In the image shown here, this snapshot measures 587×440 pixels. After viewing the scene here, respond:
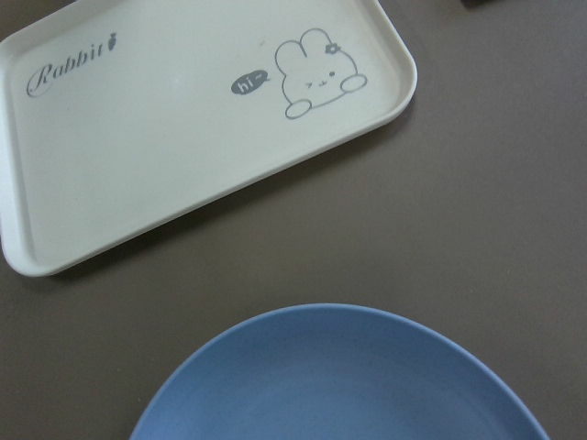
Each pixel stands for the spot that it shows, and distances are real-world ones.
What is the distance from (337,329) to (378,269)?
4.6cm

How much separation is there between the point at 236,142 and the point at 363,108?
9.0cm

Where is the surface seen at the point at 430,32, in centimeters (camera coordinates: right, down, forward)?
(9.4, -12.9, 29.3)

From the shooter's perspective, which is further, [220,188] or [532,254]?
[220,188]

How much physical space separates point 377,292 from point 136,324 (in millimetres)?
154

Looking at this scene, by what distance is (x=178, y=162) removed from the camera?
0.30 metres

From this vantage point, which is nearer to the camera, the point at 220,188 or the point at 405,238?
the point at 405,238

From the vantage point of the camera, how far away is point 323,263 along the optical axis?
25.9 centimetres

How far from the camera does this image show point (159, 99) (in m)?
0.32

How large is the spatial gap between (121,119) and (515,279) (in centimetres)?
29.1

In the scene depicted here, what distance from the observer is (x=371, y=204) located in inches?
10.40

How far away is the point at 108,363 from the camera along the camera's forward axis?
26.8 centimetres

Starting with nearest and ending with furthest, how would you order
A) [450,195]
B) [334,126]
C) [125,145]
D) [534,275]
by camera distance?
[534,275] → [450,195] → [334,126] → [125,145]

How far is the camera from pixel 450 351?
0.21 m

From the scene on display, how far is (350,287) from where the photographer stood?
0.826ft

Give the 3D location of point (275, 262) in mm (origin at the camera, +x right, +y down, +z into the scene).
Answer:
(-12, 28, 266)

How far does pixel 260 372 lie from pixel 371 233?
10.4 centimetres

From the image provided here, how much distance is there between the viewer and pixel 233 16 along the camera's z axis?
0.33m

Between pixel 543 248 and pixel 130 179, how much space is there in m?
0.27

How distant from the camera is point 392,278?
0.815 feet

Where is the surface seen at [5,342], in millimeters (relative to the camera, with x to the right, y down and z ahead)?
(-198, 85, 288)

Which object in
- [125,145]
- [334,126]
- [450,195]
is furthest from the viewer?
[125,145]

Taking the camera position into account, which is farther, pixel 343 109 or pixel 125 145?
pixel 125 145
